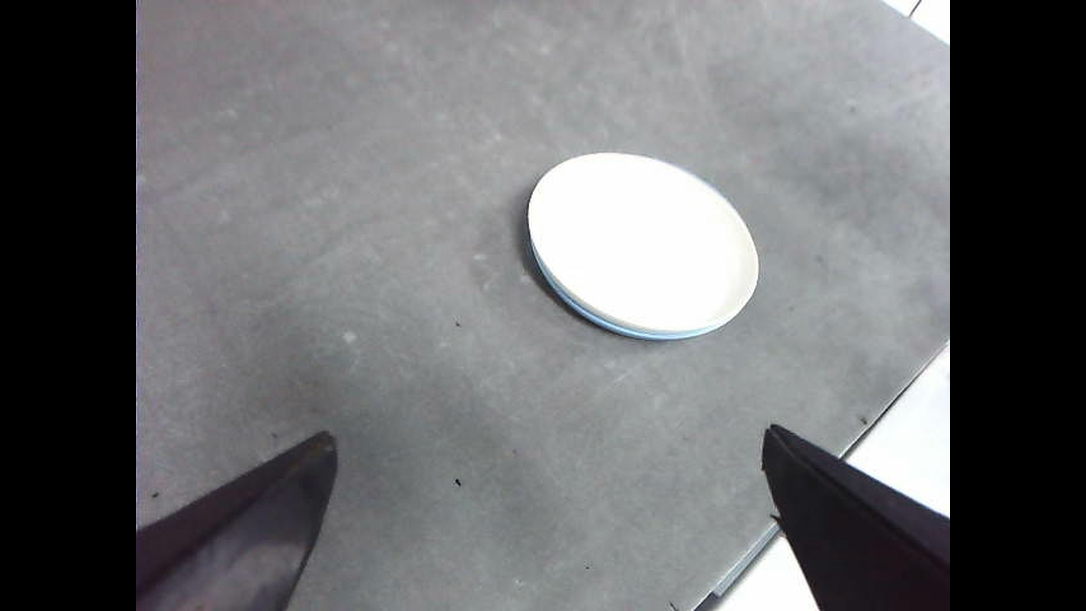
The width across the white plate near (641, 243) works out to 0.200 m.
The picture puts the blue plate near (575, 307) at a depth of 0.460 m.
